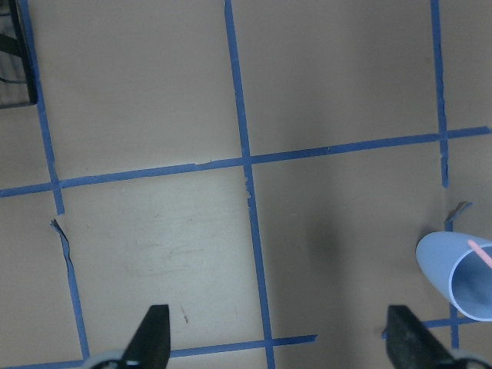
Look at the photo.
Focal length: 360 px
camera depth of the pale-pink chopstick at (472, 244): 35.3 cm
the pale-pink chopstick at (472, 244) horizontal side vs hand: Right
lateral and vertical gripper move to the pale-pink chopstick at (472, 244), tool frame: 20.9 cm right, 2.2 cm down
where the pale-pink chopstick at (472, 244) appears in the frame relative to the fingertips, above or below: Above
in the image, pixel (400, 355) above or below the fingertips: Below
